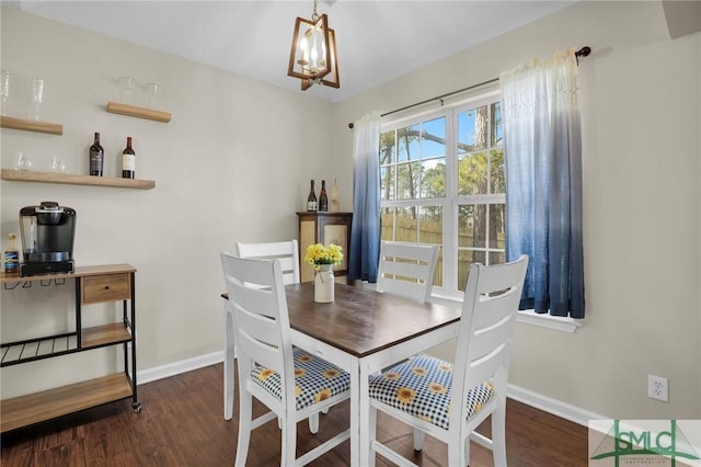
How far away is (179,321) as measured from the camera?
2.81 metres

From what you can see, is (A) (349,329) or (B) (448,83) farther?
(B) (448,83)

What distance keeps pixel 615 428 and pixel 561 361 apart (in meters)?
0.40

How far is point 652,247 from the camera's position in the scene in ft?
6.02

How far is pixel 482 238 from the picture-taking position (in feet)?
8.62

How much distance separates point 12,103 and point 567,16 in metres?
3.48

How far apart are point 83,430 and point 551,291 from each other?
288 cm

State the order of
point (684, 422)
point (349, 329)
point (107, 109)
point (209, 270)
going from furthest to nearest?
1. point (209, 270)
2. point (107, 109)
3. point (684, 422)
4. point (349, 329)

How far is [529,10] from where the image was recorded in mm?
2182

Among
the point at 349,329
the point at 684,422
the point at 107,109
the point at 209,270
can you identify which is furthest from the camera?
the point at 209,270

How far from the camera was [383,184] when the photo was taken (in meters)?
3.37

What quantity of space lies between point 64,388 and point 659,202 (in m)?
3.74

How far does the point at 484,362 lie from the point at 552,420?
1.27m

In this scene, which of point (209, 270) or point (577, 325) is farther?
point (209, 270)

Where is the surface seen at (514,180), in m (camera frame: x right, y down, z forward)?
(1.07, -0.35, 2.26)

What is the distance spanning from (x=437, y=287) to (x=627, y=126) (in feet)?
5.38

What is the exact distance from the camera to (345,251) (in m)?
3.54

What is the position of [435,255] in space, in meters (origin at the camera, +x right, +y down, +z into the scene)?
(0.51, 0.13, 2.08)

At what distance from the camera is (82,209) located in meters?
2.38

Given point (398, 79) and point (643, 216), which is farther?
point (398, 79)

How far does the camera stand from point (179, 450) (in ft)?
6.07

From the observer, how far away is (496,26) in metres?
2.36

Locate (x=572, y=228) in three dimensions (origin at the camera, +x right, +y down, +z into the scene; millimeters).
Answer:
(1287, -29, 2010)
